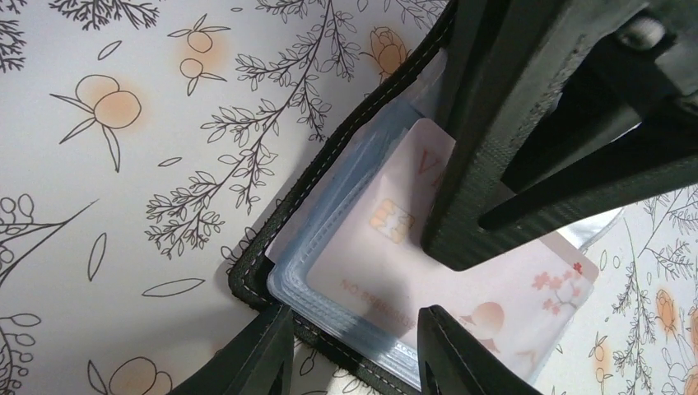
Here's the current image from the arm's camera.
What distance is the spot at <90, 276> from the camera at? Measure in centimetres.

8.2

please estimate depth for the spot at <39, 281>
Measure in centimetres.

7.7

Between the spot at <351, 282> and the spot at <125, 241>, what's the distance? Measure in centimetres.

5.7

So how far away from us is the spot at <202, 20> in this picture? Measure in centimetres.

10.4

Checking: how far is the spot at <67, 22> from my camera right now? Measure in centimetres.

8.8

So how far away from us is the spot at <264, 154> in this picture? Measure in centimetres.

10.6

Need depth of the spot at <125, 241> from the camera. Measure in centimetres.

8.6

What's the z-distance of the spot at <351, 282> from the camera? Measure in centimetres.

9.6

